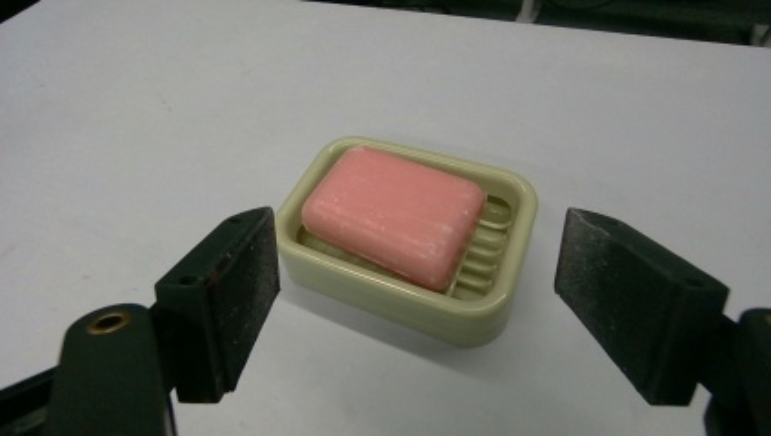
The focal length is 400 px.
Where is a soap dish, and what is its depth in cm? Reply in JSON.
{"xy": [460, 313], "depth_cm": 16.3}
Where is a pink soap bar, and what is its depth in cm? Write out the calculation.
Pixel: (391, 209)
Edge pixels: (325, 179), (466, 243)
Size in pixels = √((466 − 325)² + (243 − 179)²) = 155 px
Real size ≈ 7.4 cm
Depth = focal length × real size / size in pixels = 400 × 7.4 / 155 = 19.1 cm
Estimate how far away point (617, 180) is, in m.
0.23
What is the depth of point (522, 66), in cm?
29.9
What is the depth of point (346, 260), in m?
0.19
